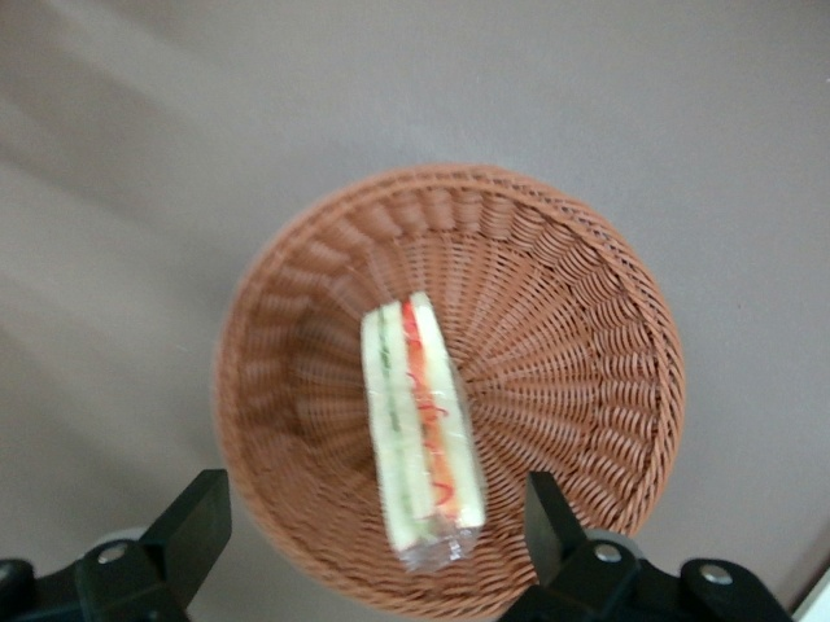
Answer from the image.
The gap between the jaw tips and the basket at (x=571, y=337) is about 22.1cm.
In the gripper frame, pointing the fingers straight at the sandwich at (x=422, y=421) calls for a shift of 1.5cm right and 2.3cm down.
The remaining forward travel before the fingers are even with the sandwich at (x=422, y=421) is 11.0cm.
